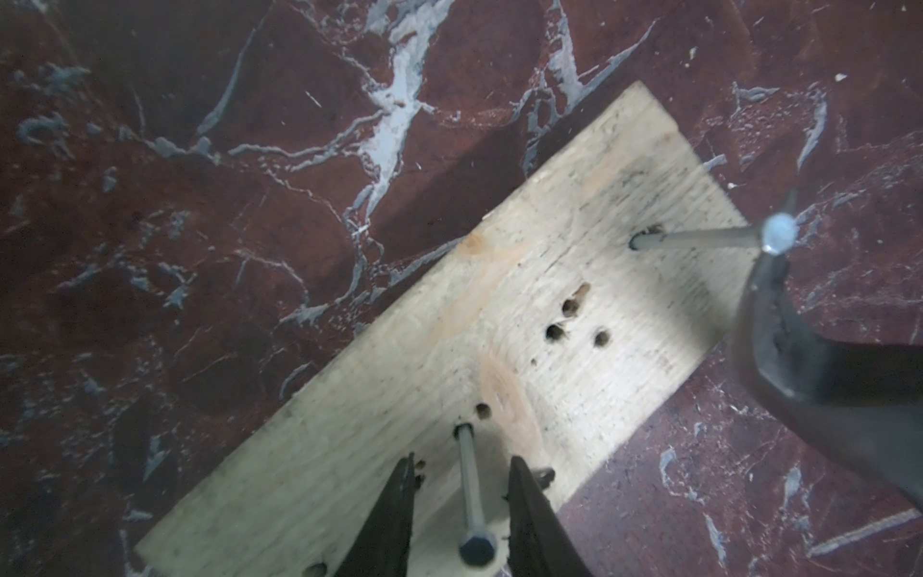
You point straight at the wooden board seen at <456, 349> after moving 0.1 cm left and 2.8 cm up.
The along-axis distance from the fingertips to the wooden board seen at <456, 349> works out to 1.8 cm.
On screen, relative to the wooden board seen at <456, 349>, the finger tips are lower.
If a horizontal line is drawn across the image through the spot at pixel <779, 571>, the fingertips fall above it.
